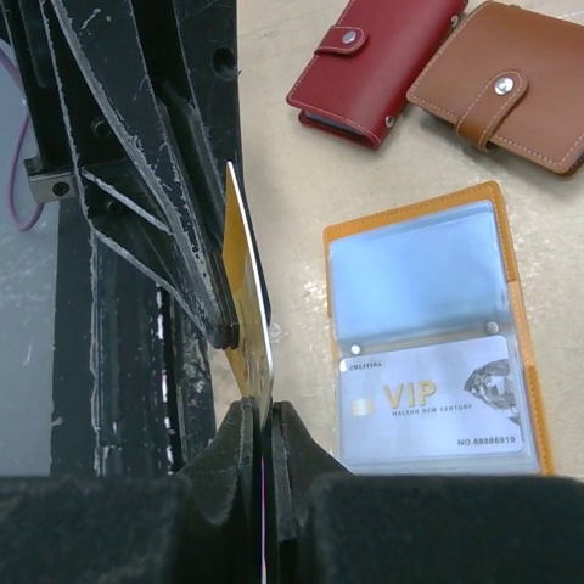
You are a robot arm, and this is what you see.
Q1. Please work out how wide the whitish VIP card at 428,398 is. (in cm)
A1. Just about 5.3 centimetres.

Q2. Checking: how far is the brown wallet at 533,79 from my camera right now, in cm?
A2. The depth is 27.1 centimetres.

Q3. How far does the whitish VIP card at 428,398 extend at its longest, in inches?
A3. around 3.4 inches

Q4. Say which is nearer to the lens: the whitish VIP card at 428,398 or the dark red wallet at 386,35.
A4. That would be the whitish VIP card.

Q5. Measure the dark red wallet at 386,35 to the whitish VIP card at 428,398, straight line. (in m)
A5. Around 0.225 metres.

